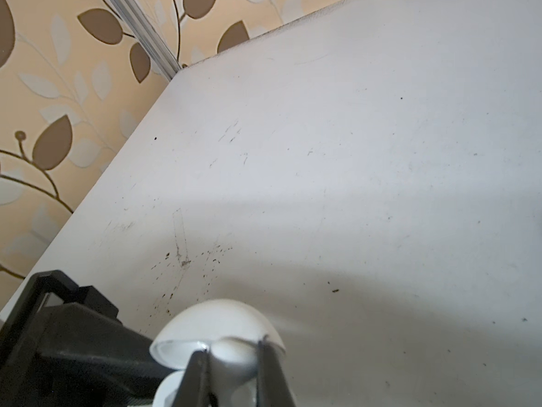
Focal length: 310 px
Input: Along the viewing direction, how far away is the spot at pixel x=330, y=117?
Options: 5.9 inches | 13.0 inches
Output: 13.0 inches
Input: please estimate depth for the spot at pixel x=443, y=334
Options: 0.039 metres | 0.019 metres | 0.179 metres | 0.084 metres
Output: 0.179 metres
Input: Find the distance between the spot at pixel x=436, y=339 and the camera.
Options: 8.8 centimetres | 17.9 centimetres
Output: 17.9 centimetres
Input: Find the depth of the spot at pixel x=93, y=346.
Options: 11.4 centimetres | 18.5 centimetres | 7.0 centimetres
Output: 11.4 centimetres
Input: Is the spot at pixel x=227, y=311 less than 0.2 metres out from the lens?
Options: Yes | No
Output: Yes
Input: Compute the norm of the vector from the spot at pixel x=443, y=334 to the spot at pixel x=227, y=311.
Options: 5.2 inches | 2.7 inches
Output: 5.2 inches
